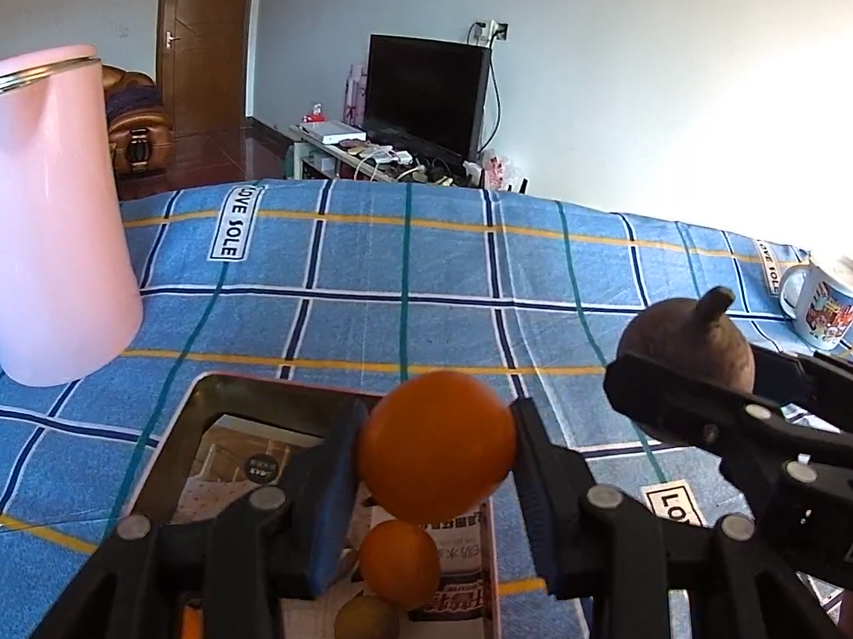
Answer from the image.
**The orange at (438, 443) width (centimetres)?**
3.7 cm

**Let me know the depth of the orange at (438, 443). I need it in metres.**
0.095 m

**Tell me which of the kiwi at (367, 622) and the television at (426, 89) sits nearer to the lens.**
the kiwi

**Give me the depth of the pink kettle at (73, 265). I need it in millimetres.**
223 mm

